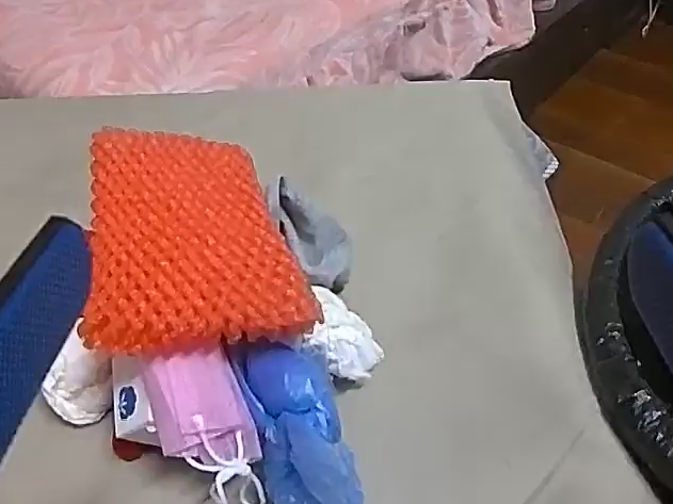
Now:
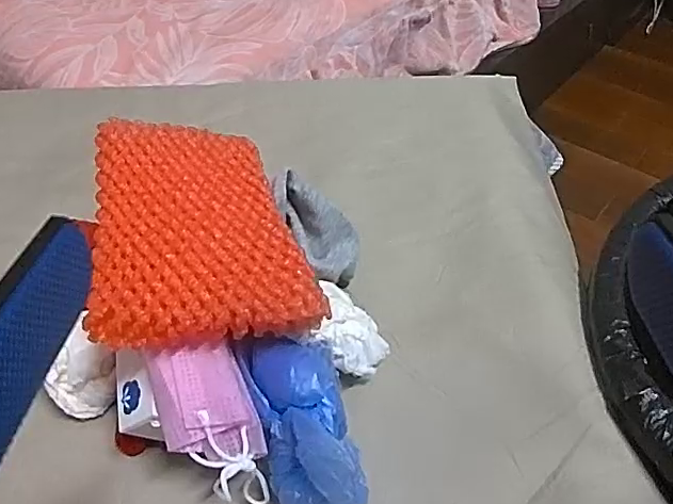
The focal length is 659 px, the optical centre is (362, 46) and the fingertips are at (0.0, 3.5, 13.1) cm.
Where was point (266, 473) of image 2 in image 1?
[261, 477]
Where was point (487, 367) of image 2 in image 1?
[481, 371]
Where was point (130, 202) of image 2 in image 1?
[125, 211]
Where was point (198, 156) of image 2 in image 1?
[192, 164]
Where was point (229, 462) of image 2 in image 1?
[225, 467]
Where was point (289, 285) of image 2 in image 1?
[282, 291]
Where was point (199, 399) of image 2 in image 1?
[194, 404]
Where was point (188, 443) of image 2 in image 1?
[183, 448]
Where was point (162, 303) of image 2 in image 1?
[157, 309]
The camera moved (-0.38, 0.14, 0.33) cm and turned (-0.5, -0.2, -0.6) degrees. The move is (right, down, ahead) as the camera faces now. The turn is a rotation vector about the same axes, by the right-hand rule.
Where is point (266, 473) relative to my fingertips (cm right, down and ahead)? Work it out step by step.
Match in image 1: (261, 477)
Lens distortion: too large to triangulate
Depth by eye ≈ 25.2 cm
Right of the camera ≈ -4.4 cm
Down from the camera ≈ 19.5 cm
Offset = (right, down, depth) - fingertips = (-4.4, 19.5, 25.2) - (0.0, 3.5, 13.1) = (-4.4, 16.0, 12.1) cm
Between the fingers? no
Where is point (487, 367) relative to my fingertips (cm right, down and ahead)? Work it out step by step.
Match in image 1: (481, 371)
Lens distortion: too large to triangulate
Depth by eye ≈ 33.1 cm
Right of the camera ≈ 7.0 cm
Down from the camera ≈ 17.9 cm
Offset = (right, down, depth) - fingertips = (7.0, 17.9, 33.1) - (0.0, 3.5, 13.1) = (7.0, 14.4, 20.0) cm
Between the fingers? no
